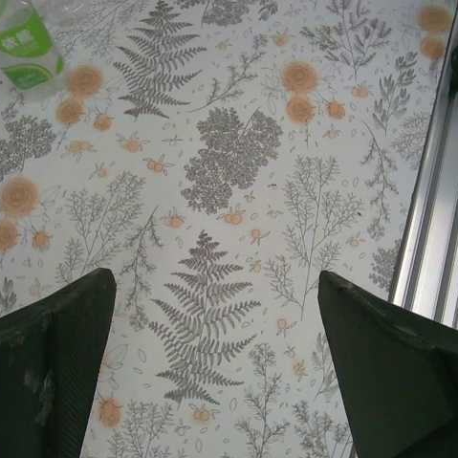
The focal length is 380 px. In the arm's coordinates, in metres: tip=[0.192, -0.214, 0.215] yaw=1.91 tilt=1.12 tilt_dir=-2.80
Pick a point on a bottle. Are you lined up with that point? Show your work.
Bottle: at (8, 28)
Spot straight below the gripper: (220, 306)
Gap right in the picture ≈ -0.183 m
Gap up in the picture ≈ 0.230 m
Picture right, in the arm's axes = (cos(yaw), sin(yaw)) = (cos(1.91), sin(1.91)) = (-0.333, 0.943)
Picture up, in the arm's axes = (-sin(yaw), cos(yaw)) = (-0.943, -0.333)
Move = gap right × picture right + gap up × picture up = -0.183 × (-0.333, 0.943) + 0.230 × (-0.943, -0.333) = (-0.156, -0.249) m
New position = tip + move = (0.192, -0.214) + (-0.156, -0.249) = (0.036, -0.463) m
Distance to move = √((-0.156)² + (-0.249)²) = 0.294 m
Lined up (within 0.02 m)? 0.294 ≥ 0.02, so no
